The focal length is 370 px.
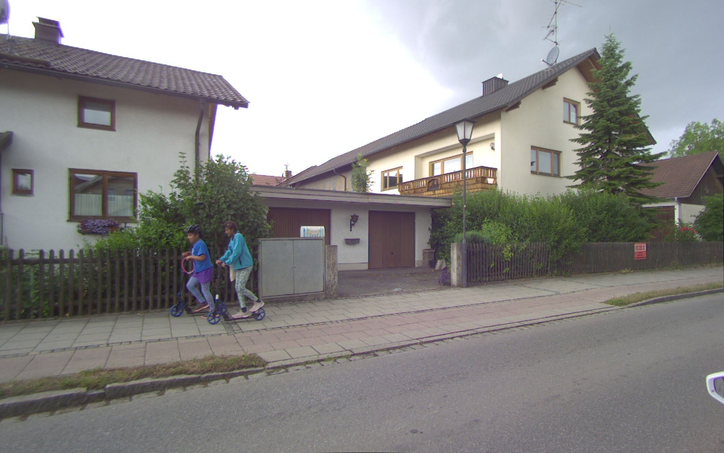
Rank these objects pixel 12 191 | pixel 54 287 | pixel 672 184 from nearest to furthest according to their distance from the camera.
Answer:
pixel 54 287
pixel 12 191
pixel 672 184

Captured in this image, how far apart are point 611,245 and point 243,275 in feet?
43.6

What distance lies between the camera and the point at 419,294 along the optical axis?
27.0 feet

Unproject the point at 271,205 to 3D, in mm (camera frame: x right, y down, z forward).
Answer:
(-3284, -807, 13089)

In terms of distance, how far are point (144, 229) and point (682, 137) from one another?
50.5m

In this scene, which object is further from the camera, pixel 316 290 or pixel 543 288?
pixel 543 288

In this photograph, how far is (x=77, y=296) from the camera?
5816 mm

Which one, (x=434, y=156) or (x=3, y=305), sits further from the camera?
(x=434, y=156)

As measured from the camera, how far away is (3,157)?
8.63 metres

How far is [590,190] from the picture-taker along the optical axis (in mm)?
15197

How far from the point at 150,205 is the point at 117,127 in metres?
4.20

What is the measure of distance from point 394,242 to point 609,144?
1028 centimetres

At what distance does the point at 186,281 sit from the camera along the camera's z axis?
6.01m

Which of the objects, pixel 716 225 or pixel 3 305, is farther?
pixel 716 225

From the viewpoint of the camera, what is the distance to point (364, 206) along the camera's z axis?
583 inches

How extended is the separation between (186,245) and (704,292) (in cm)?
1204

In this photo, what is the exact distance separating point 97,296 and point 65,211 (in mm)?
4034

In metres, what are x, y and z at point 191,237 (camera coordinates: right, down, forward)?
(-2.76, 0.13, 5.93)

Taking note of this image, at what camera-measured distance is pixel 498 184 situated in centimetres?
1709

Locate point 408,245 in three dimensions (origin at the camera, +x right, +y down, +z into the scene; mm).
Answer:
(1881, 660, 16041)

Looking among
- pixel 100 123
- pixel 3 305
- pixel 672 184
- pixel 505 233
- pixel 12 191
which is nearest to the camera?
pixel 3 305

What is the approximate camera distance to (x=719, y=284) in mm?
10517

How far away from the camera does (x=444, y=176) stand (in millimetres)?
18688
